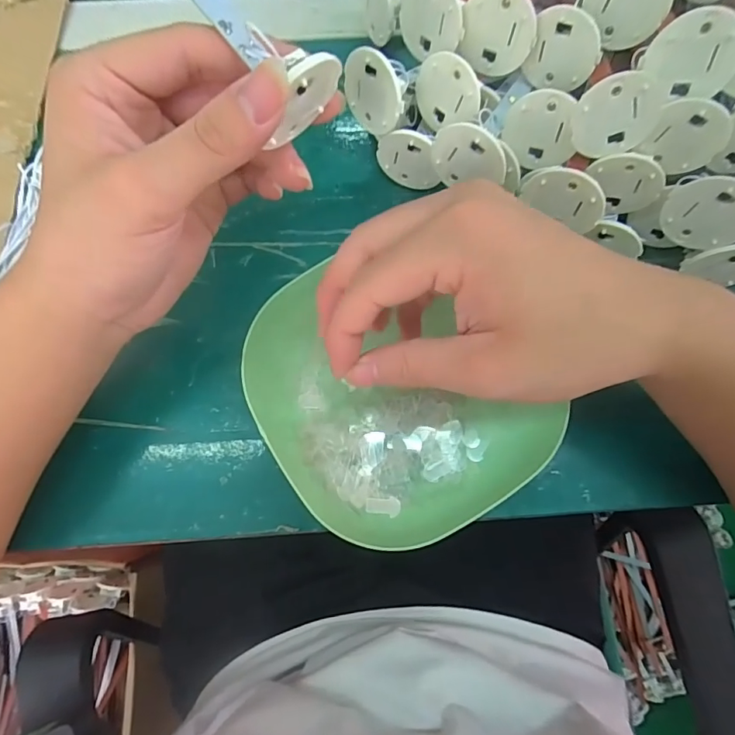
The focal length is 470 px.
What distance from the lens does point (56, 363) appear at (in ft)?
0.585

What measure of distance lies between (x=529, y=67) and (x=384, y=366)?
0.187 m

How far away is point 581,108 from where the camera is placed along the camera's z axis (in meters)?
0.213

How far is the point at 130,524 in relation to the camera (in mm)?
240

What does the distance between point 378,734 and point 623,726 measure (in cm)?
20.8

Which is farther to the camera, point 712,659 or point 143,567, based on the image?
point 143,567

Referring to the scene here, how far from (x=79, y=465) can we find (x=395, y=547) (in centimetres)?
16.7

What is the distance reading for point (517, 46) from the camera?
0.236 meters

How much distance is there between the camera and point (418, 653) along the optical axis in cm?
32.8

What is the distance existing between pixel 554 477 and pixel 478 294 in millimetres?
136

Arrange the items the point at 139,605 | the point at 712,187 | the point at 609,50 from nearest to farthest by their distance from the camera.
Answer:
1. the point at 712,187
2. the point at 609,50
3. the point at 139,605

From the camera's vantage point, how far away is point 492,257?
14.8 cm

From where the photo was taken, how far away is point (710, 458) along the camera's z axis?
0.686ft

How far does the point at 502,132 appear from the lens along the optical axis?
24.2cm

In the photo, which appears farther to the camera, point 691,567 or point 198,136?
point 691,567

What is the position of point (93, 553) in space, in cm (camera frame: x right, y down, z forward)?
(-39.2, 26.6, 66.9)

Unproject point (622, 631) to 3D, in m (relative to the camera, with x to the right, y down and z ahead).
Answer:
(0.448, 0.465, 0.824)

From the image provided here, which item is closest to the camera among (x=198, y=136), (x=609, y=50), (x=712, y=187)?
(x=198, y=136)

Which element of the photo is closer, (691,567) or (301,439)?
(301,439)

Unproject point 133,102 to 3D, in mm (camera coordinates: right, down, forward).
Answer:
(-82, -93, 165)

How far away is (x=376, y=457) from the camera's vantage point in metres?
0.238

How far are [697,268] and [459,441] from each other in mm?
155

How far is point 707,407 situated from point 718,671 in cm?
31.8
